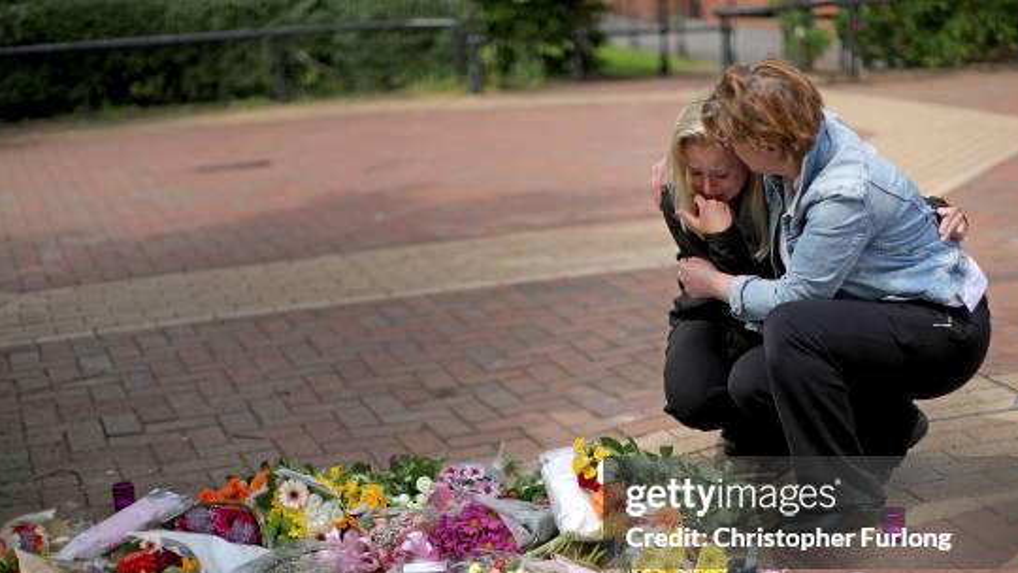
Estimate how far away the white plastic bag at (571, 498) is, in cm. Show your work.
Edges: (558, 447), (586, 540)
Real size ~ 25.2 cm
Size in pixels = sqrt((586 - 558)**2 + (540 - 447)**2) = 97 px
Focal length ~ 1550 px
Distance from the camera = focal length * real size / size in pixels = 1550 * 25.2 / 97 = 402.7 cm
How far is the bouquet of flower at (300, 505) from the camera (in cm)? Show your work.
Edges: (253, 505), (345, 505)
Real size ~ 25.2 cm
Size in pixels = 345 - 253 = 92 px
Distance from the camera = focal length * real size / size in pixels = 1550 * 25.2 / 92 = 424.6 cm
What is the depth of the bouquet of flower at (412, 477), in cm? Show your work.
Edges: (382, 473), (438, 473)
Real size ~ 16.2 cm
Size in pixels = 438 - 382 = 56 px
Distance from the camera = focal length * real size / size in pixels = 1550 * 16.2 / 56 = 448.4 cm
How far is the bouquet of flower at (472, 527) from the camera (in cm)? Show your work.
Edges: (428, 537), (508, 526)
Real size ~ 21.0 cm
Size in pixels = sqrt((508 - 428)**2 + (537 - 526)**2) = 81 px
Distance from the camera = focal length * real size / size in pixels = 1550 * 21.0 / 81 = 401.9 cm
